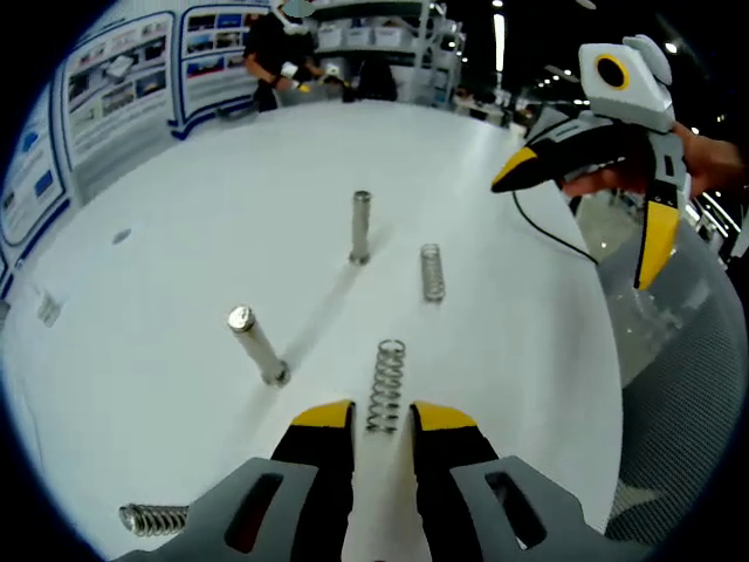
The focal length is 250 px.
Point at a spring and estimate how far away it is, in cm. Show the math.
Position in the image: (386, 372)
Opposite edges: (373, 384), (401, 388)
Size in the image = √((401 − 373)² + (388 − 384)²) = 28 px
Actual size ≈ 1.6 cm
Distance = focal length × actual size / size in the image = 250 × 1.6 / 28 = 14.3 cm
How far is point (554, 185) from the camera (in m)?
0.448
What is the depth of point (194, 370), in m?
0.120
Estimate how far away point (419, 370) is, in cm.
13.9
